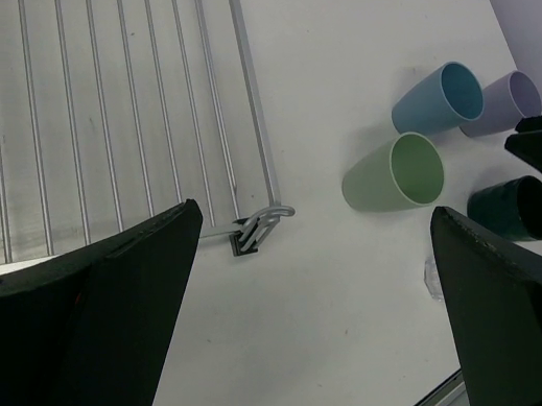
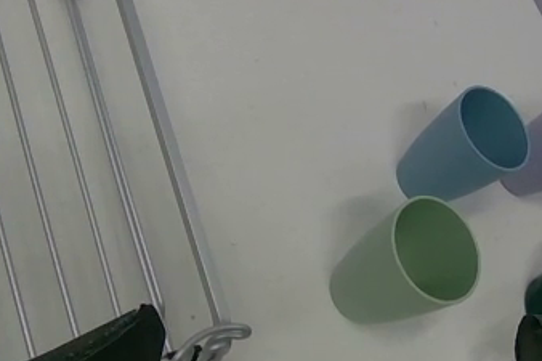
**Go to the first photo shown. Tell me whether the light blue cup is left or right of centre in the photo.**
right

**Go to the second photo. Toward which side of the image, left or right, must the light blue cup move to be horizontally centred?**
left

